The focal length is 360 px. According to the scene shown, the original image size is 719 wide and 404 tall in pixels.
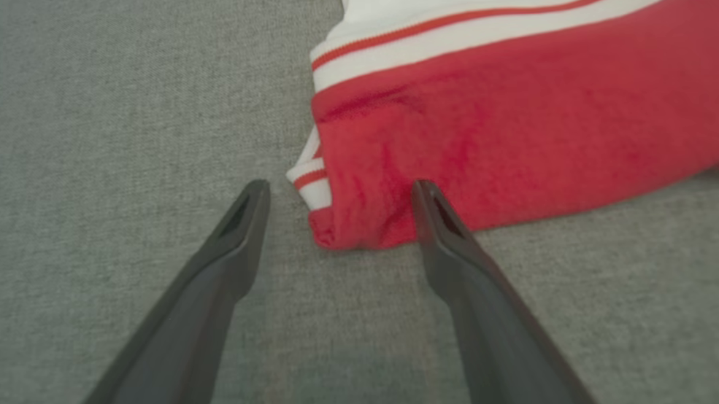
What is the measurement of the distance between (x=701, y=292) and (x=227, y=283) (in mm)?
121

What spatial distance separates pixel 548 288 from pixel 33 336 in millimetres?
151

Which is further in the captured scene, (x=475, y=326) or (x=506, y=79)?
(x=506, y=79)

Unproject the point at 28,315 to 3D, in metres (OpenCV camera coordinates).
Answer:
(-0.104, 0.036, 0.103)

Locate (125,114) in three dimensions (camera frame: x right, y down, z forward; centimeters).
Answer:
(-8.9, -3.3, 12.6)

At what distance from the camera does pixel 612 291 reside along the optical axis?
10.0 cm

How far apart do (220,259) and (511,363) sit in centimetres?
5.8

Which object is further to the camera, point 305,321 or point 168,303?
point 305,321

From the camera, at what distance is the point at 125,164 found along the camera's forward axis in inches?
4.66

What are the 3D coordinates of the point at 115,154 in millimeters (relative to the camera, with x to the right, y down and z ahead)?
(-88, -17, 120)

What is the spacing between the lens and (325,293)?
0.10 metres

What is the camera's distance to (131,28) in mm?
143

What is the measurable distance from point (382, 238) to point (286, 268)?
0.03 meters

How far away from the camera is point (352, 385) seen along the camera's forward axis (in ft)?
0.31

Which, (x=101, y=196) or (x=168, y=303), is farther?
(x=101, y=196)

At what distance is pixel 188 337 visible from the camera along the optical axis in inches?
2.51

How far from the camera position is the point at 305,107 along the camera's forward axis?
12.2cm

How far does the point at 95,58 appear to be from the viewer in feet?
0.45

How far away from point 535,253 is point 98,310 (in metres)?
0.13

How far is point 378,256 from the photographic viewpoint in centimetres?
10.5

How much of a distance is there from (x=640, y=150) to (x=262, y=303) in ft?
0.38
